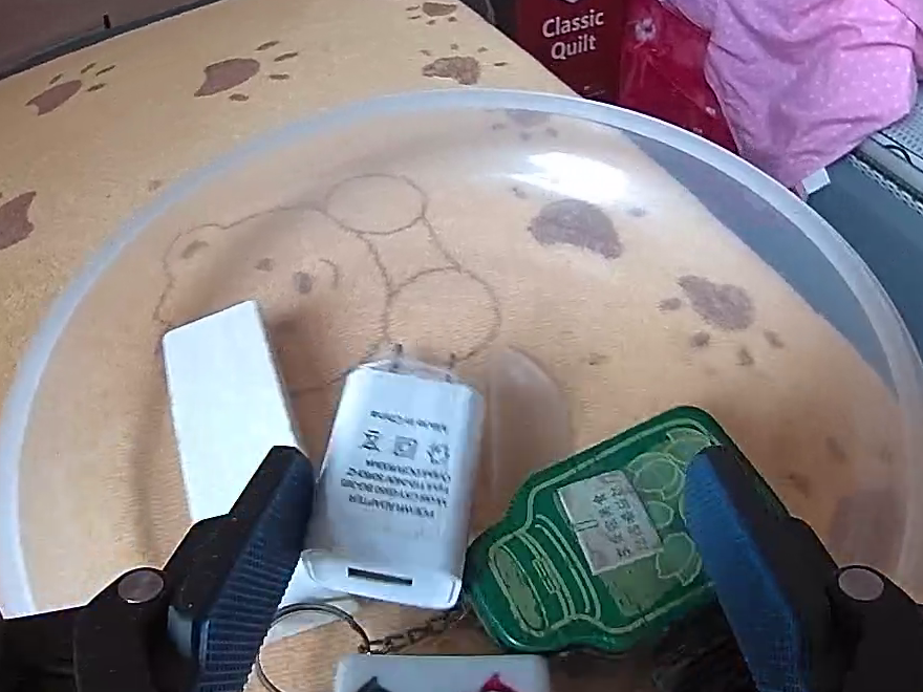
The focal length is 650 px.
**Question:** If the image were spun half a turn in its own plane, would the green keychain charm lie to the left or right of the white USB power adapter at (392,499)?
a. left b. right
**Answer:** a.

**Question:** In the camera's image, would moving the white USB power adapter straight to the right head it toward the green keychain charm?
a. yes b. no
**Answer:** a.

